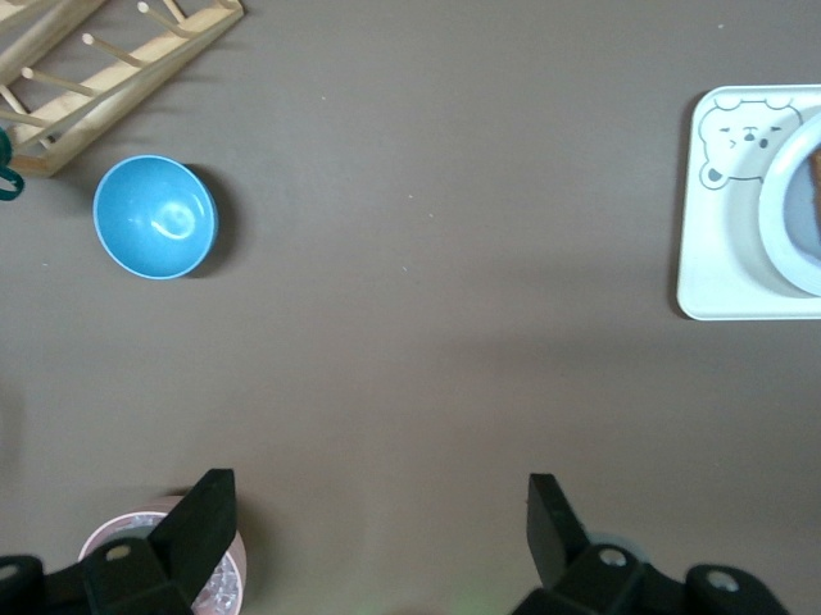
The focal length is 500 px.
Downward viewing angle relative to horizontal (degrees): 80
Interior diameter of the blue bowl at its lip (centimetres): 13
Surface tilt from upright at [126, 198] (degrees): 46
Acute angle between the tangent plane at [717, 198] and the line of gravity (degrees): 90
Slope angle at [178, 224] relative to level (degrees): 1
